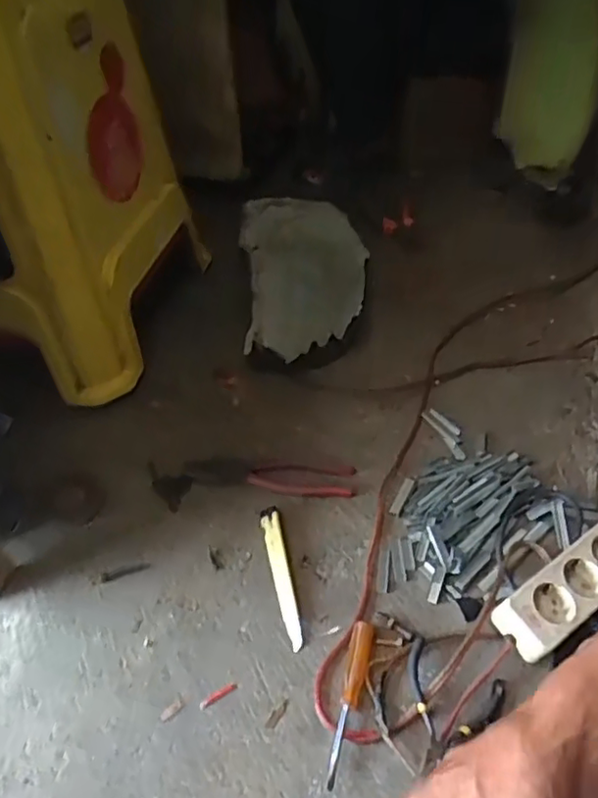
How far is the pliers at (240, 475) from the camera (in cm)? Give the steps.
Edges: (152, 487), (357, 472)
True size across the line of sight: about 23.8 cm
Size in the image = sqrt((357 - 152)^2 + (487 - 472)^2) = 206 px
Focal length: about 630 px
Depth = focal length * true size / size in the image = 630 * 23.8 / 206 = 72.8 cm
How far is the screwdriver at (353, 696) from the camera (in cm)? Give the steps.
Edges: (360, 620), (330, 791)
True size across the line of sight: about 15.4 cm
Size in the image = sqrt((360 - 330)^2 + (791 - 620)^2) = 174 px
Depth = focal length * true size / size in the image = 630 * 15.4 / 174 = 55.8 cm
